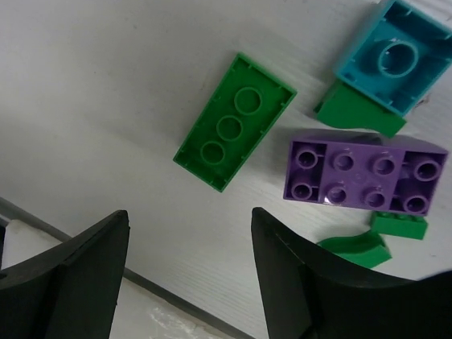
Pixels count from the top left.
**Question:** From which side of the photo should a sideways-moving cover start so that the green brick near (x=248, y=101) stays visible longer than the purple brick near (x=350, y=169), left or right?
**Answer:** Right

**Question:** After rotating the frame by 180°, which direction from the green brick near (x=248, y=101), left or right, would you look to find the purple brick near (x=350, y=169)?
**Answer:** Left

